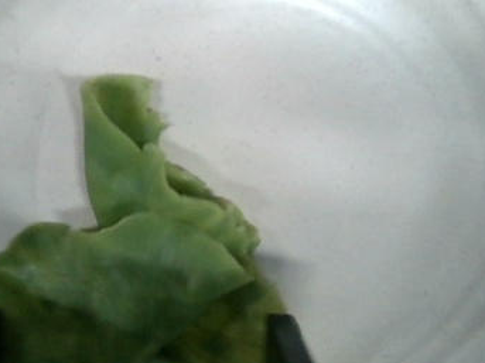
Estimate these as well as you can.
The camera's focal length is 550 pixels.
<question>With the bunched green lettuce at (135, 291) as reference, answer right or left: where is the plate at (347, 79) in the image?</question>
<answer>right</answer>
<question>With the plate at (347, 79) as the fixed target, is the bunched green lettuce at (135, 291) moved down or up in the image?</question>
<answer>up</answer>
